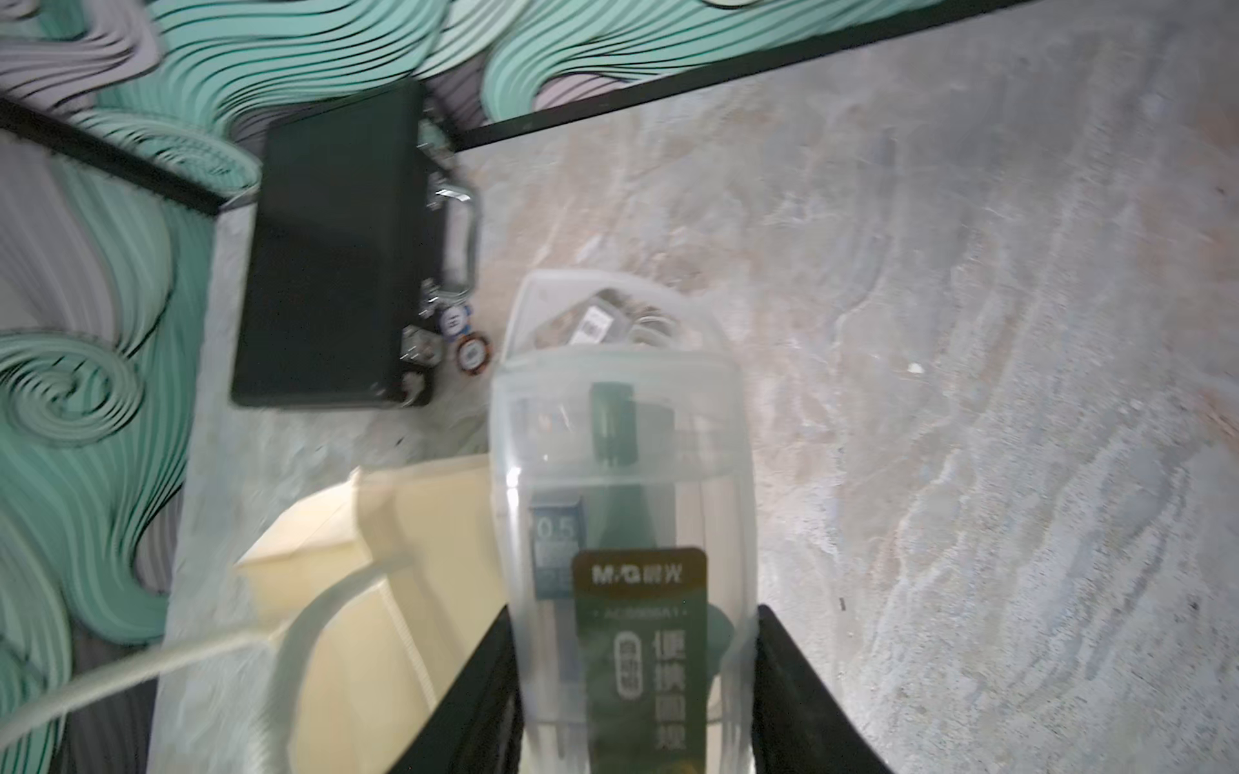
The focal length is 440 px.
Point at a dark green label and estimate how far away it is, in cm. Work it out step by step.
Pixel: (639, 592)
Endpoints: (582, 661), (705, 660)
Apparent span = √((705 - 582)² + (661 - 660)²) = 123 px
Actual span ≈ 2.0 cm
Depth = focal length · actual span / apparent span = 440 · 2.0 / 123 = 7.2 cm
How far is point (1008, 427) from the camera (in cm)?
29.6
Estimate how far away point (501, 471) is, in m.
0.076
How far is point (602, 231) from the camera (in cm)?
41.4
